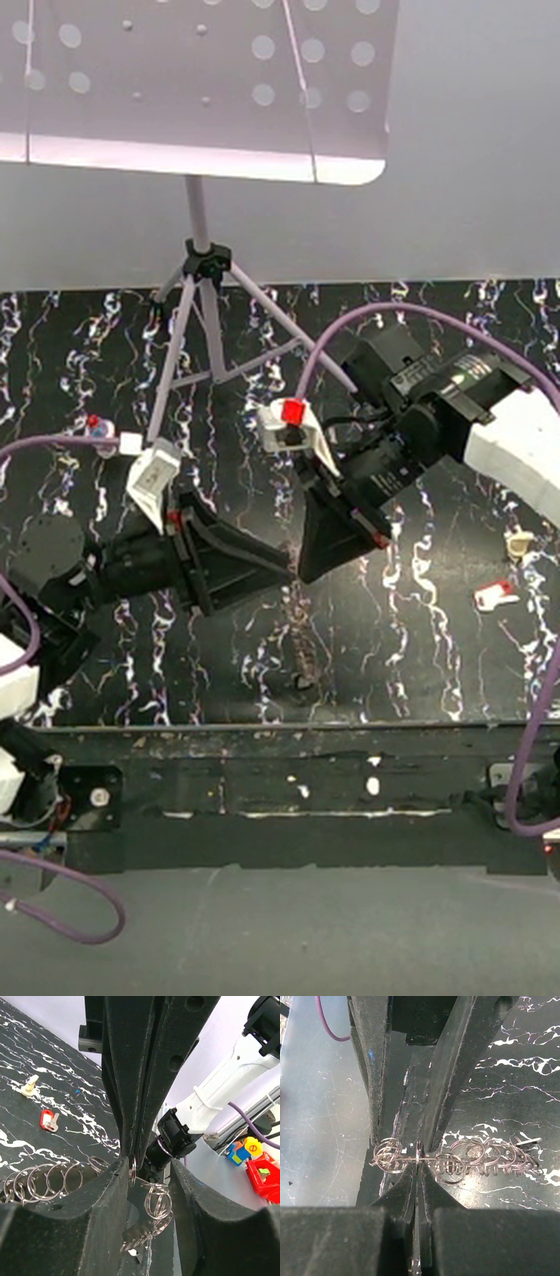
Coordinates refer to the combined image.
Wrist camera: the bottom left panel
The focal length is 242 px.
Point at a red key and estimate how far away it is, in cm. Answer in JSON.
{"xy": [49, 1120], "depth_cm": 45.6}
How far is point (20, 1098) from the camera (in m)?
0.45
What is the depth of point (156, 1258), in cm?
41.3
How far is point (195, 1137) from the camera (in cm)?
49.2
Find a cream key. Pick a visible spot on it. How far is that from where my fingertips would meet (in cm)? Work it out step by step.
Where the fingertips would meet: pixel (148, 1163), depth ≈ 14.9 cm
Cream key: pixel (28, 1087), depth ≈ 45.1 cm
Forward = object depth - fingertip depth = 45.1 - 14.9 = 30.2 cm
Right of the fingertips ≈ -23.0 cm
Down from the fingertips ≈ -10.6 cm
Distance = sqrt(forward^2 + right^2 + down^2) = sqrt(30.2^2 + (-23.0)^2 + (-10.6)^2) = 39.4 cm
